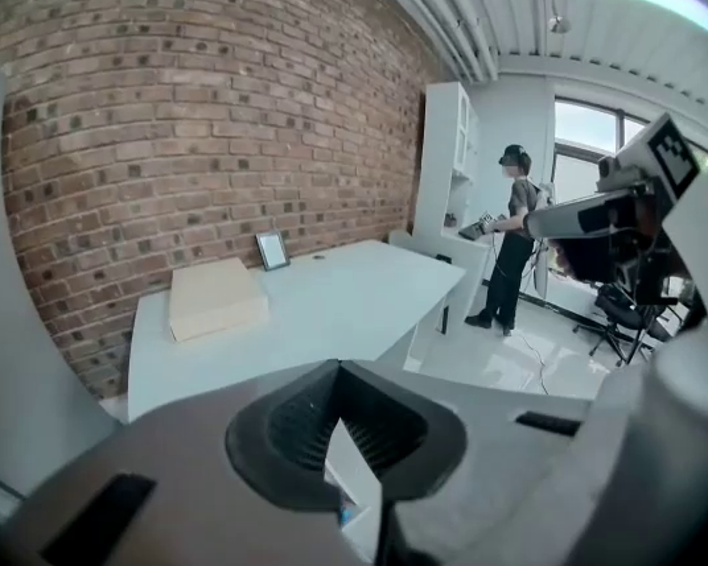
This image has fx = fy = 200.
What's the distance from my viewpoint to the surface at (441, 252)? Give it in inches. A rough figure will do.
57 in

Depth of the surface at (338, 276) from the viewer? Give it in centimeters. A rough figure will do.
76 cm

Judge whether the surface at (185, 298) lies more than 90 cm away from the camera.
no

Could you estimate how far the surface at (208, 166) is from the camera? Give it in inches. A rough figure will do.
19 in

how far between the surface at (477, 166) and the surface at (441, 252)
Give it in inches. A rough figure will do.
57 in

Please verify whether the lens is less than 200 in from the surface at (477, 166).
yes

